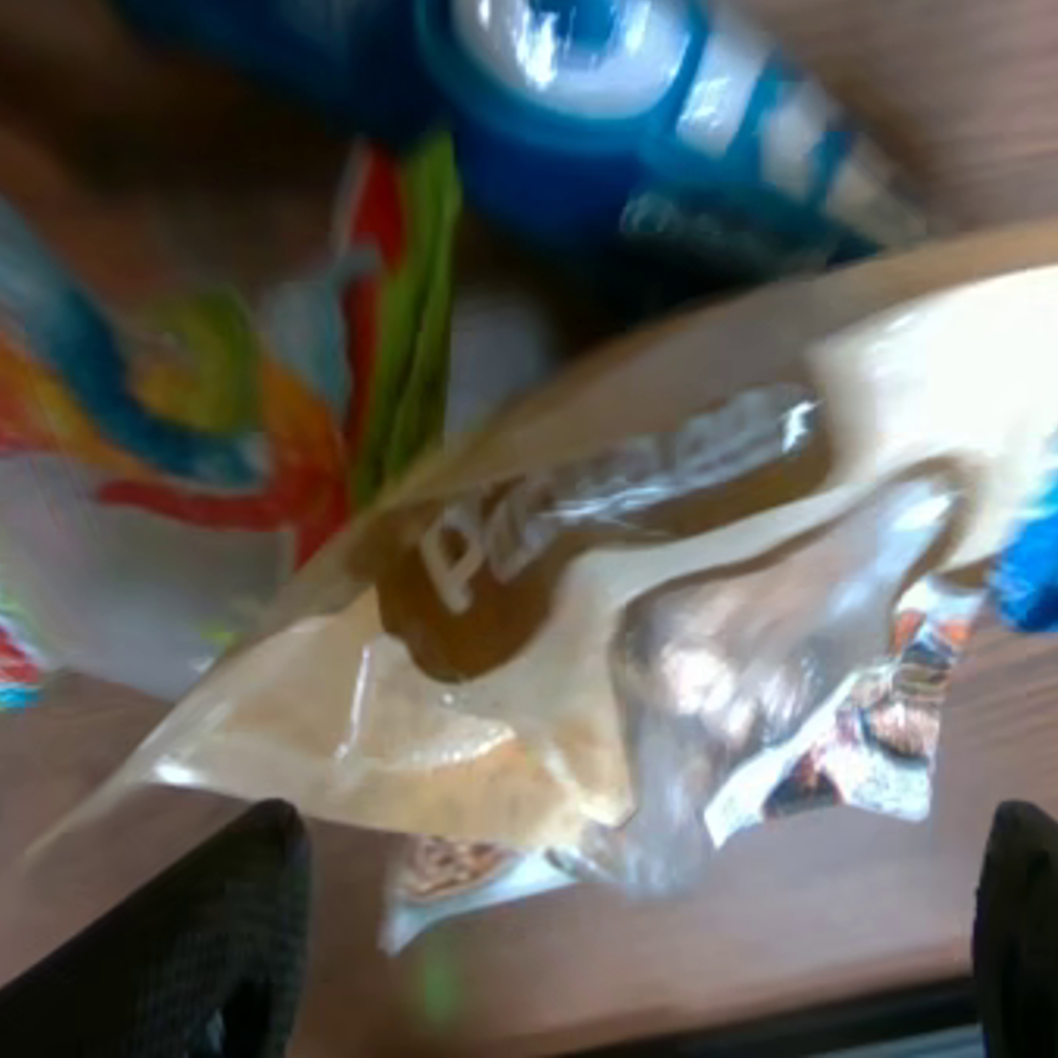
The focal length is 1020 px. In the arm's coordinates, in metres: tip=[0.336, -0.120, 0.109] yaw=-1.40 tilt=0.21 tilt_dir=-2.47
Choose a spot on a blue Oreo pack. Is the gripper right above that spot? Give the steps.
Blue Oreo pack: at (665, 154)
Spot straight below the gripper: (588, 539)
Gap right in the picture ≈ 0.013 m
Gap up in the picture ≈ 0.040 m
Picture right, in the arm's axes = (cos(yaw), sin(yaw)) = (cos(-1.40), sin(-1.40)) = (0.170, -0.985)
Picture up, in the arm's axes = (-sin(yaw), cos(yaw)) = (0.985, 0.170)
Move = gap right * picture right + gap up * picture up = 0.013 * (0.170, -0.985) + 0.040 * (0.985, 0.170) = (0.042, -0.006) m
Goal = tip + move = (0.336, -0.120) + (0.042, -0.006) = (0.378, -0.126) m
Distance to move = sqrt(0.042^2 + (-0.006)^2) = 0.042 m
Lined up (within 0.02 m)? 0.042 >= 0.02, so no
